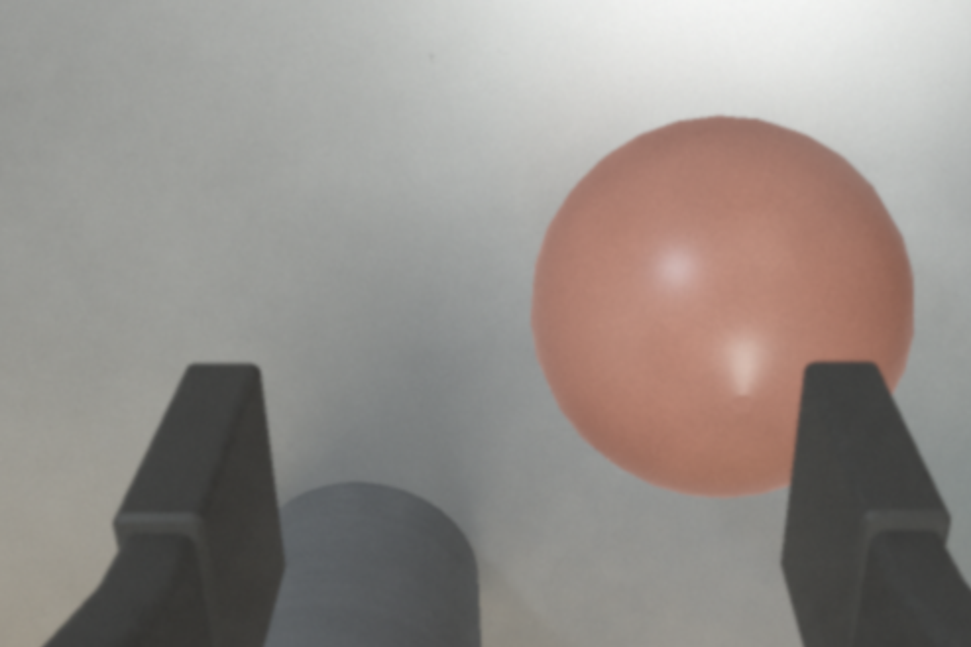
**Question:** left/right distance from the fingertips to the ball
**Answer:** 0.025m right.

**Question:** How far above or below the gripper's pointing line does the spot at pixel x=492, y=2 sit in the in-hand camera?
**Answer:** 0.018m up.

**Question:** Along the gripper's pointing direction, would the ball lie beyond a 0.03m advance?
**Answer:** Yes.

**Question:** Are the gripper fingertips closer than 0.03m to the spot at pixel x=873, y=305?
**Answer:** No.

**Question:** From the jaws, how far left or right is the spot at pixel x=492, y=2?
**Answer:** 0.007m left.

